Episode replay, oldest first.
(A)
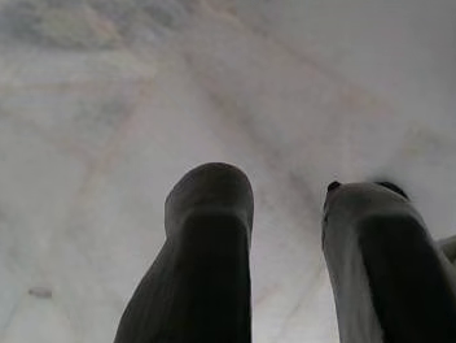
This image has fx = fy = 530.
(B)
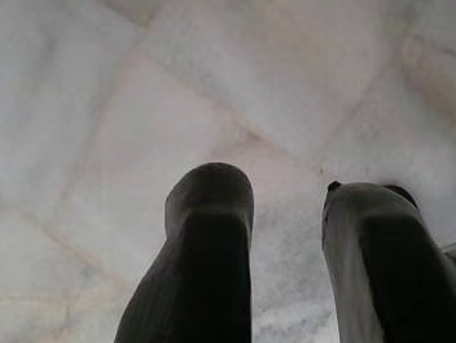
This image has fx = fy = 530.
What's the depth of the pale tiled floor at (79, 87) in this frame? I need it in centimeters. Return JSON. {"estimate_cm": 66.5}
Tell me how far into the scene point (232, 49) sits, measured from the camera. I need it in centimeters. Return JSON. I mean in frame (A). {"estimate_cm": 62.8}
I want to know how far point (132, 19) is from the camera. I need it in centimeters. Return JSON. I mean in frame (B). {"estimate_cm": 65.2}
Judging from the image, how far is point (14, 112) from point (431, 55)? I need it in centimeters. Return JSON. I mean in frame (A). {"estimate_cm": 51.8}
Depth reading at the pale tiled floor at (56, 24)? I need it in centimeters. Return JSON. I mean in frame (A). {"estimate_cm": 66.3}
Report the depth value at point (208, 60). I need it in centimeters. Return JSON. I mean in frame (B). {"estimate_cm": 64.1}
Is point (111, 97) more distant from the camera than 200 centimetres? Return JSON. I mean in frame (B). {"estimate": false}
